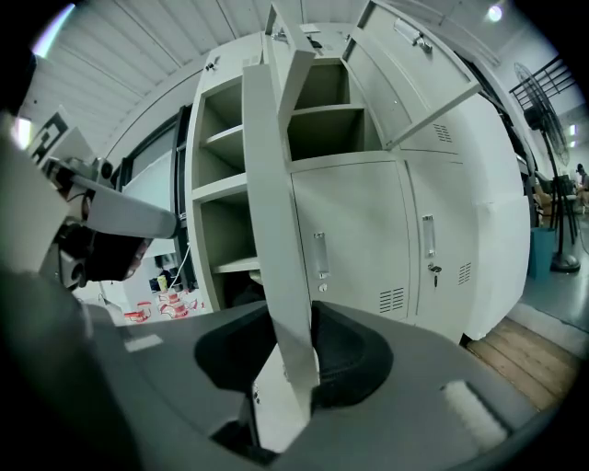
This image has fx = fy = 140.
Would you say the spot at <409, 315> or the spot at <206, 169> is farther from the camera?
spot at <206, 169>
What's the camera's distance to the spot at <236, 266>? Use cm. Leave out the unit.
39.9
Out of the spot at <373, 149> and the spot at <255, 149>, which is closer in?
spot at <255, 149>
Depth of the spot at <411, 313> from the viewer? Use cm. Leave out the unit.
28.9
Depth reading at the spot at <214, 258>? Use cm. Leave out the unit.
41.6
